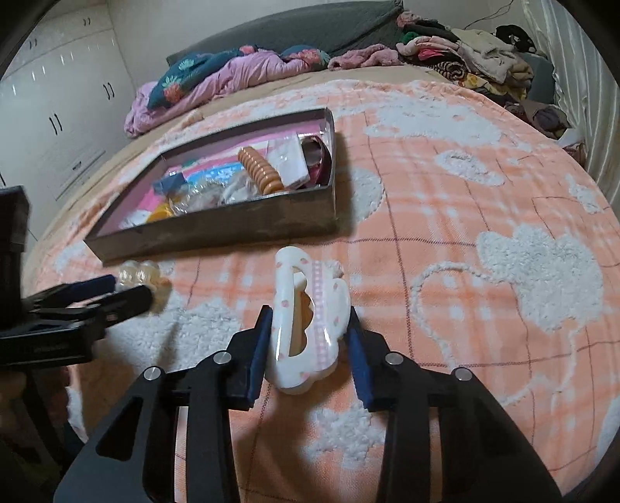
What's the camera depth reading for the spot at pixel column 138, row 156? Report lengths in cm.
58.9 centimeters.
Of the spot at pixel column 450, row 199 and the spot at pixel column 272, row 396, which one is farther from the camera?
The spot at pixel column 450, row 199.
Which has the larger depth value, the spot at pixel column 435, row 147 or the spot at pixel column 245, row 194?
The spot at pixel column 435, row 147.
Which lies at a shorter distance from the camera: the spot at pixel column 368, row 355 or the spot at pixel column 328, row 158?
The spot at pixel column 368, row 355.
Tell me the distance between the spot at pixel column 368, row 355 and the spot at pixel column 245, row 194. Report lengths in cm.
14.7 centimeters.
